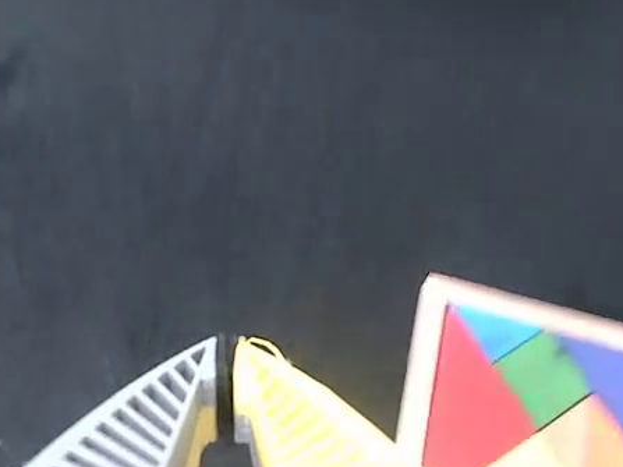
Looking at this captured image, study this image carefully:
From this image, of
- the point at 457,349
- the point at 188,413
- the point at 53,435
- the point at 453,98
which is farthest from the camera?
the point at 453,98

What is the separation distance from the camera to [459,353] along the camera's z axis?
303 mm

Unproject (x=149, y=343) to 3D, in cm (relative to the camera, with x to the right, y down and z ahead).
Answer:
(-7.4, 5.1, 28.6)

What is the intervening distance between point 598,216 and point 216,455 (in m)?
0.223

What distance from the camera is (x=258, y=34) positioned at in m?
0.339

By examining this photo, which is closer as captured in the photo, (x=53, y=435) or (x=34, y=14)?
(x=53, y=435)

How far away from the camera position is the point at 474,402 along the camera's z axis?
0.974 feet

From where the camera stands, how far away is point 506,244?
0.326 meters

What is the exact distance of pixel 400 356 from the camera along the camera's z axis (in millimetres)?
302

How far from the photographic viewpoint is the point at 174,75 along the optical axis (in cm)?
32.5

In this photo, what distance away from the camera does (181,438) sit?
9.7 cm

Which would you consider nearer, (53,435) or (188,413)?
(188,413)

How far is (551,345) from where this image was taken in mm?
311

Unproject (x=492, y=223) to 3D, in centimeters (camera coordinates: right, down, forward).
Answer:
(9.0, -0.5, 32.8)

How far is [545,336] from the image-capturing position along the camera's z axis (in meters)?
0.312

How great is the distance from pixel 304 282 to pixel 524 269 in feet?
0.359

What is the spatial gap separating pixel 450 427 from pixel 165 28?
24.3cm

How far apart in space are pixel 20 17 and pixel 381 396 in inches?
10.32

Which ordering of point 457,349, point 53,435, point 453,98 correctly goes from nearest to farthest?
point 53,435 → point 457,349 → point 453,98

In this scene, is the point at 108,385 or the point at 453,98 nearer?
the point at 108,385

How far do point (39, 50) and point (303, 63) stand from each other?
5.34 inches

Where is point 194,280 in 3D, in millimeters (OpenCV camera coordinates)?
(-56, 23, 297)
